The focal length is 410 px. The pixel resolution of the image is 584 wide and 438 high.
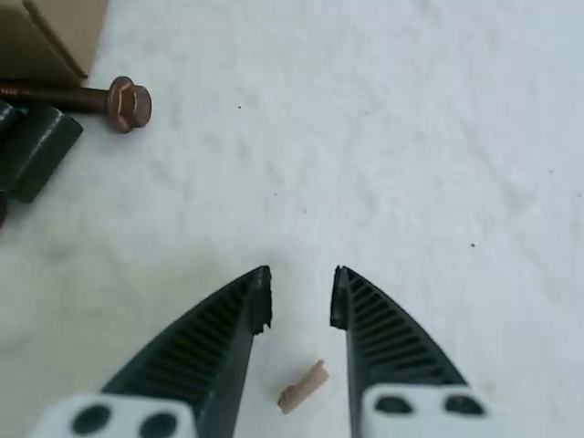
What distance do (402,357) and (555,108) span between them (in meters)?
0.153

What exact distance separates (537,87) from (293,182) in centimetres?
11.9

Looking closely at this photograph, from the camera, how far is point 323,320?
0.153 metres

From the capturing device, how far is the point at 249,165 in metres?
0.165

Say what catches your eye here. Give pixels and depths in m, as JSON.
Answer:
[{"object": "small tan scrap", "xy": [303, 388], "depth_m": 0.143}]

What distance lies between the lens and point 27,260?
0.491ft

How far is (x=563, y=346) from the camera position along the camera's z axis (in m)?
0.157

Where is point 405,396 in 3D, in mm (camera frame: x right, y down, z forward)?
(19, 33, 77)

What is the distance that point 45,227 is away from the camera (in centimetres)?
15.3

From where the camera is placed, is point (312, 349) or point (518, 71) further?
point (518, 71)

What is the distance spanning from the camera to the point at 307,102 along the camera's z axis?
17.4 cm

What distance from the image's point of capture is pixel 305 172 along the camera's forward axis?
16.6 cm

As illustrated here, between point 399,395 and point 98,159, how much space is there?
5.54 inches

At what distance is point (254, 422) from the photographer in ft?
0.467

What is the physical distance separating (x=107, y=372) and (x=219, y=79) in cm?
12.0

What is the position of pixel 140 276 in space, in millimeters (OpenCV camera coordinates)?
(-60, 21, 151)

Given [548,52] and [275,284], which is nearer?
[275,284]

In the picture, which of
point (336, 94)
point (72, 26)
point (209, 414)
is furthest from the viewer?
point (336, 94)
